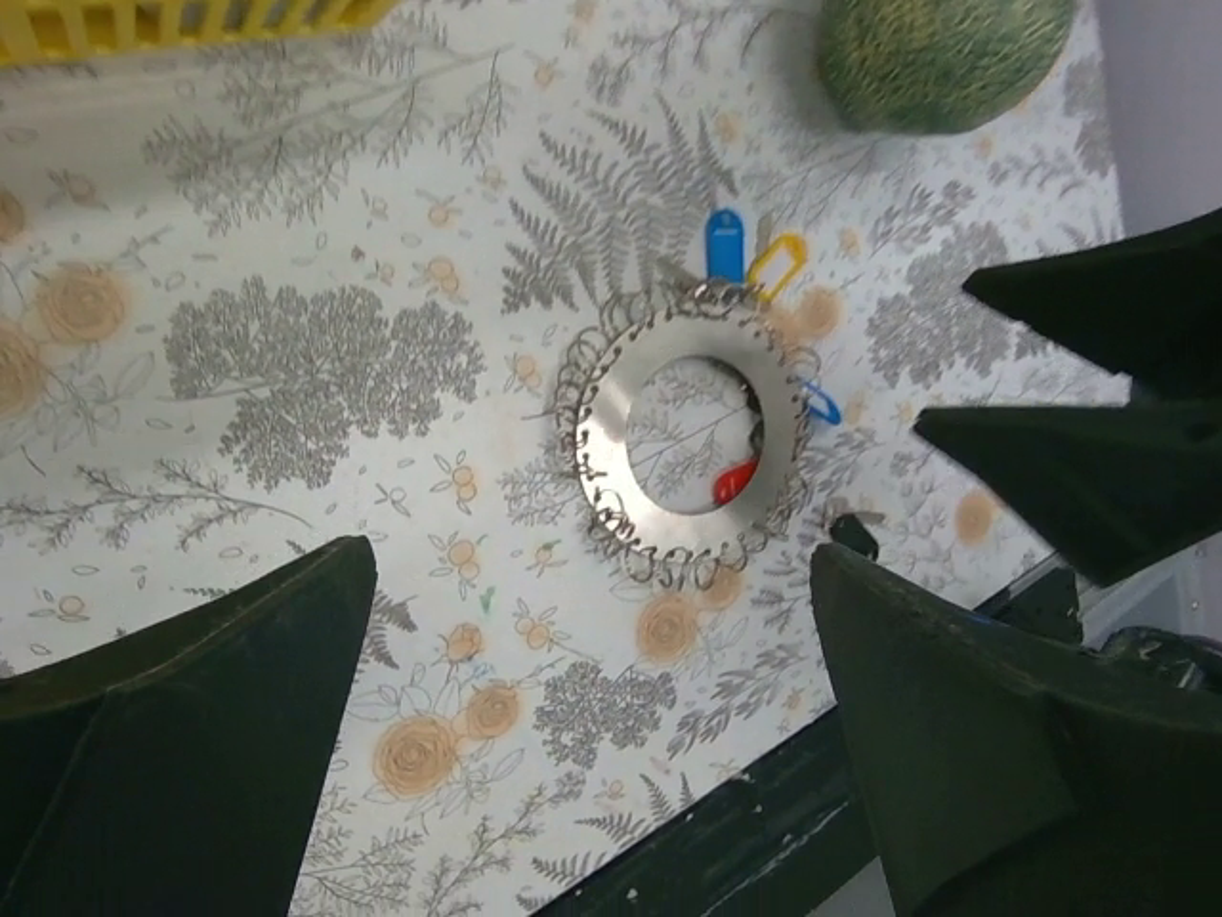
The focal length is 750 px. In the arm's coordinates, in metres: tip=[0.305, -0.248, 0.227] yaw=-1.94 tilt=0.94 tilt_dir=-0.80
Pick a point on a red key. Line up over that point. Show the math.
Red key: at (732, 482)
Spot straight below the gripper: (359, 483)
Offset right in the picture: about 0.203 m
Offset up in the picture: about -0.005 m
Picture right, in the arm's axes = (cos(yaw), sin(yaw)) = (cos(-1.94), sin(-1.94)) = (-0.361, -0.933)
Picture up, in the arm's axes = (-sin(yaw), cos(yaw)) = (0.933, -0.361)
Move = offset right * picture right + offset up * picture up = 0.203 * (-0.361, -0.933) + (-0.005) * (0.933, -0.361) = (-0.078, -0.188) m
New position = tip + move = (0.305, -0.248) + (-0.078, -0.188) = (0.227, -0.436) m
Length of the move = sqrt((-0.078)^2 + (-0.188)^2) = 0.204 m
Lined up already (within 0.02 m)? 0.204 >= 0.02, so no
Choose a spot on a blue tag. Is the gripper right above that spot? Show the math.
Blue tag: at (722, 230)
Spot straight below the gripper: (359, 483)
Offset right in the picture: about 0.190 m
Offset up in the picture: about 0.132 m
Picture right, in the arm's axes = (cos(yaw), sin(yaw)) = (cos(-1.94), sin(-1.94)) = (-0.361, -0.933)
Picture up, in the arm's axes = (-sin(yaw), cos(yaw)) = (0.933, -0.361)
Move = offset right * picture right + offset up * picture up = 0.190 * (-0.361, -0.933) + 0.132 * (0.933, -0.361) = (0.055, -0.225) m
New position = tip + move = (0.305, -0.248) + (0.055, -0.225) = (0.360, -0.473) m
Length of the move = sqrt(0.055^2 + (-0.225)^2) = 0.232 m
Lined up (within 0.02 m)? 0.232 >= 0.02, so no
